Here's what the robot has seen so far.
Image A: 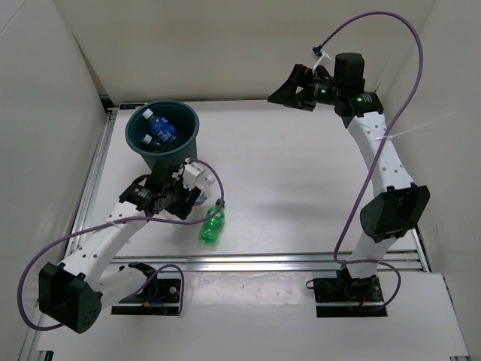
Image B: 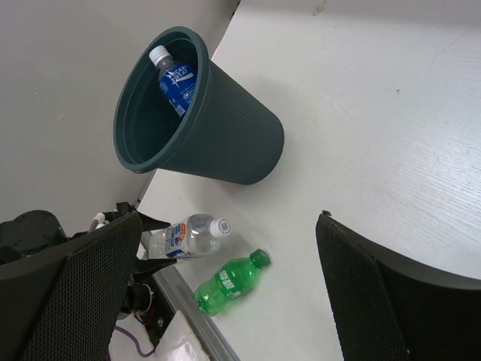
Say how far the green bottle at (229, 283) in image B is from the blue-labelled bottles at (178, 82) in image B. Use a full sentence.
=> A straight line from the green bottle at (229, 283) in image B to the blue-labelled bottles at (178, 82) in image B would be 34.7 cm long.
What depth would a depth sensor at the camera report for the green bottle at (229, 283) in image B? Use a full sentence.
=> Along the camera's viewing axis, the green bottle at (229, 283) in image B is 51.7 cm out.
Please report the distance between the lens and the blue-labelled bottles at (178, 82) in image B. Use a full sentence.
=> The scene depth at the blue-labelled bottles at (178, 82) in image B is 46.3 cm.
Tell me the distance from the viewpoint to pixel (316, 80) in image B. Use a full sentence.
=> The z-distance from the camera to pixel (316, 80) in image B is 56.1 cm.
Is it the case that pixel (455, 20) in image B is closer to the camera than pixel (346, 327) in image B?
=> No
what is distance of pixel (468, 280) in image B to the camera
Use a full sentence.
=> Pixel (468, 280) in image B lies at roughly 7.2 cm from the camera.
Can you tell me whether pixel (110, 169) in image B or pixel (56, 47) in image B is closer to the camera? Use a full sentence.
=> Of pixel (110, 169) in image B and pixel (56, 47) in image B, the shallower in depth is pixel (56, 47) in image B.
